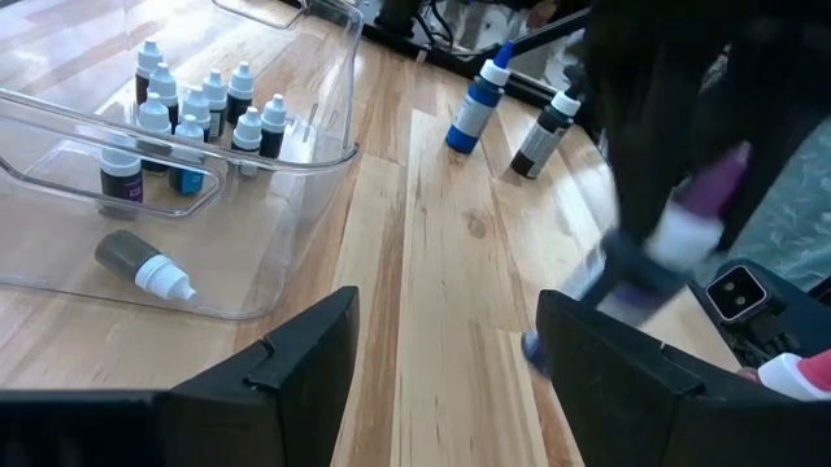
Query: If I flick the small white-capped dark dropper bottle at (273, 117) sideways toward whichever left-or-right border of the image is farthest, does it go right or left?
Result: Right.
Query: Would an on-camera flash light the white cap at (162, 279) less strongly than the small white-capped dark dropper bottle at (273, 117)?
Result: No.
